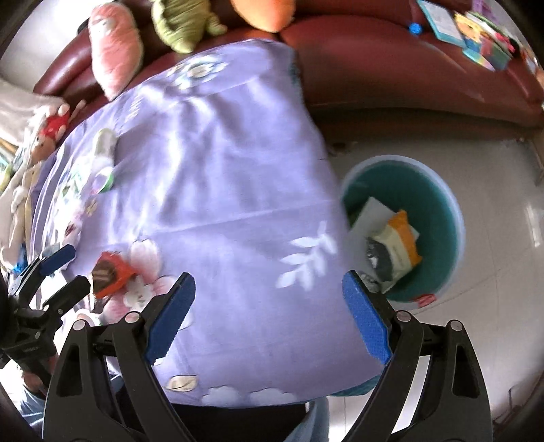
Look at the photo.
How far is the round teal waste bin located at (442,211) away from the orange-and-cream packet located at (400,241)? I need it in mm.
97mm
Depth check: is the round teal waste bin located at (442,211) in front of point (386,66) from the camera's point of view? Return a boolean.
True
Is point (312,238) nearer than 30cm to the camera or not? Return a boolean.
True
